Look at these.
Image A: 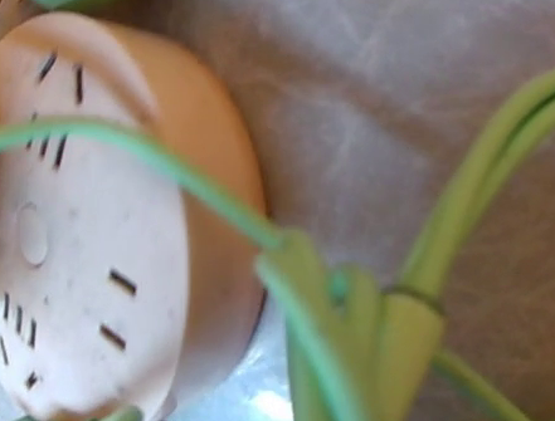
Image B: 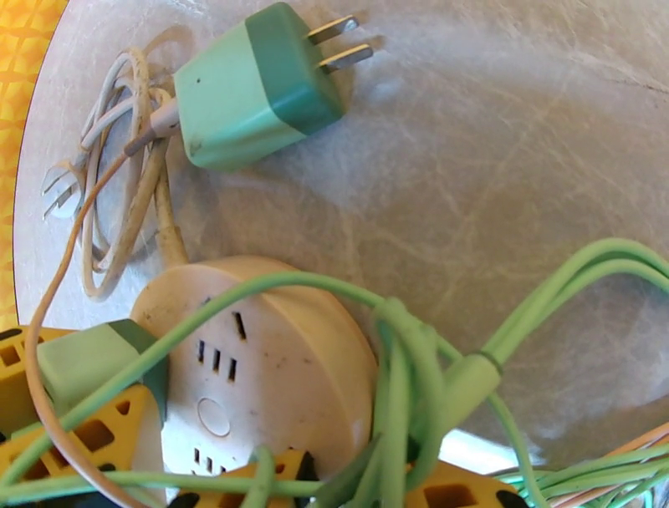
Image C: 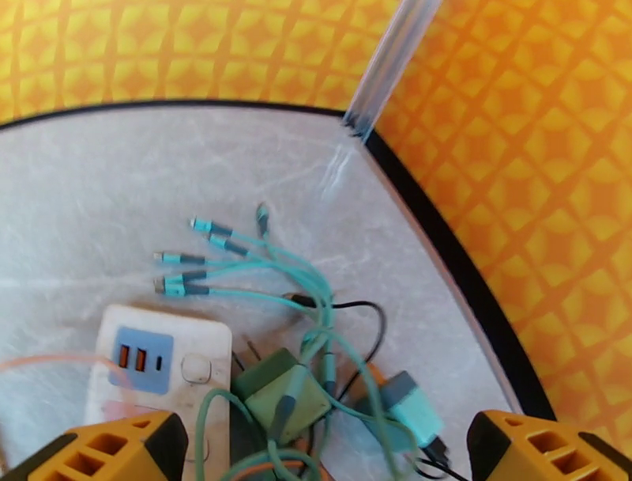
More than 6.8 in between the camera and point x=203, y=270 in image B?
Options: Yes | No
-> No
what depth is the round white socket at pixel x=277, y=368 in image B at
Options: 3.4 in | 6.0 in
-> 3.4 in
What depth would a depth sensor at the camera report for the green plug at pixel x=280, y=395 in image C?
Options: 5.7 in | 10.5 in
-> 5.7 in
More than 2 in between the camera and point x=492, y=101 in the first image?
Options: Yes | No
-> Yes
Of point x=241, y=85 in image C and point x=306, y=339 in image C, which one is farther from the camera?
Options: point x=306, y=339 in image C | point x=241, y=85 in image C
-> point x=241, y=85 in image C
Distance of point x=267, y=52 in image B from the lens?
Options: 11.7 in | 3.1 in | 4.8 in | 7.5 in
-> 3.1 in
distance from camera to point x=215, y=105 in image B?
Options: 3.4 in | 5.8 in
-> 3.4 in
